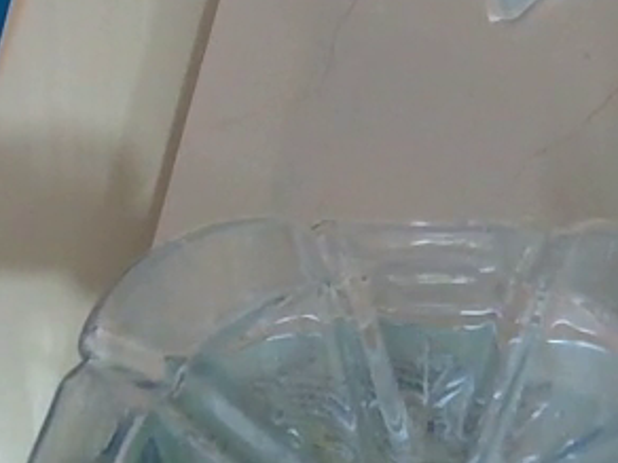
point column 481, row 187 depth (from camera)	0.363 m
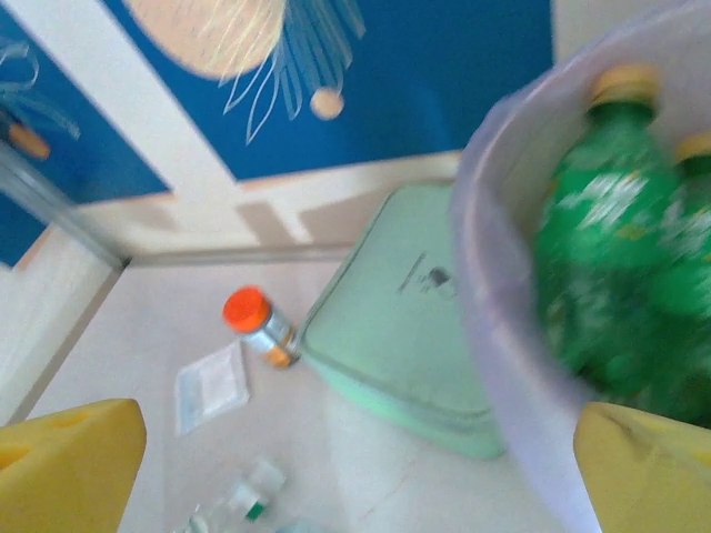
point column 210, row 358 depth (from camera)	0.598 m
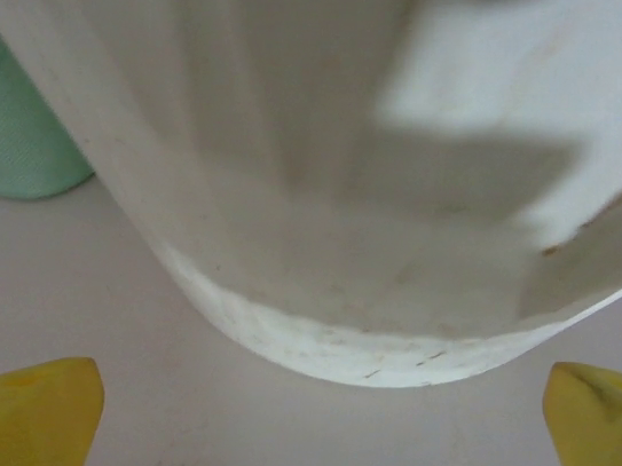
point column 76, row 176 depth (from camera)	0.205 m
